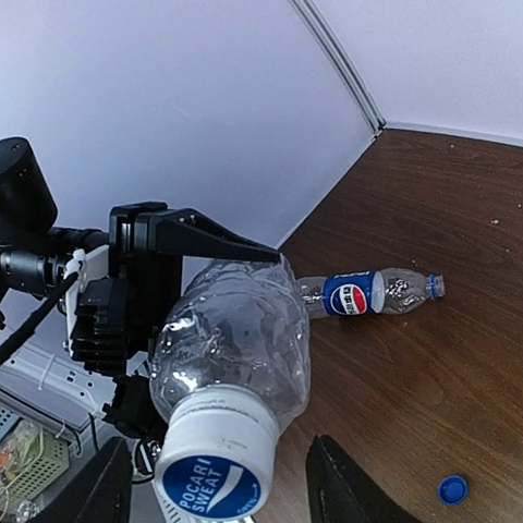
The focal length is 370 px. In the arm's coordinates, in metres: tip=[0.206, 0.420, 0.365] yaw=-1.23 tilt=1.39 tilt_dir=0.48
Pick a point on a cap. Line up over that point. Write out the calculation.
Cap: pixel (214, 469)
Spot straight below the gripper: (219, 457)
Error right in the picture ≈ 0.005 m
Error up in the picture ≈ -0.007 m
Picture right, in the arm's axes = (cos(yaw), sin(yaw)) = (cos(-1.23), sin(-1.23)) = (0.334, -0.942)
Picture up, in the arm's axes = (-sin(yaw), cos(yaw)) = (0.942, 0.334)
Move = error right × picture right + error up × picture up = 0.005 × (0.334, -0.942) + (-0.007) × (0.942, 0.334) = (-0.005, -0.007) m
New position = tip + move = (0.206, 0.420) + (-0.005, -0.007) = (0.201, 0.413) m
Length of the move = √((-0.005)² + (-0.007)²) = 0.009 m
Lined up to begin with (within 0.02 m)? 0.009 < 0.02, so yes
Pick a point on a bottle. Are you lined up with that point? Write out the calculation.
Bottle: pixel (388, 291)
Spot straight below the gripper: (219, 457)
Error right in the picture ≈ 0.051 m
Error up in the picture ≈ 0.291 m
Picture right, in the arm's axes = (cos(yaw), sin(yaw)) = (cos(-1.23), sin(-1.23)) = (0.334, -0.942)
Picture up, in the arm's axes = (-sin(yaw), cos(yaw)) = (0.942, 0.334)
Move = error right × picture right + error up × picture up = 0.051 × (0.334, -0.942) + 0.291 × (0.942, 0.334) = (0.291, 0.049) m
New position = tip + move = (0.206, 0.420) + (0.291, 0.049) = (0.497, 0.469) m
Length of the move = √(0.291² + 0.049²) = 0.295 m
Lined up (within 0.02 m)? 0.295 ≥ 0.02, so no
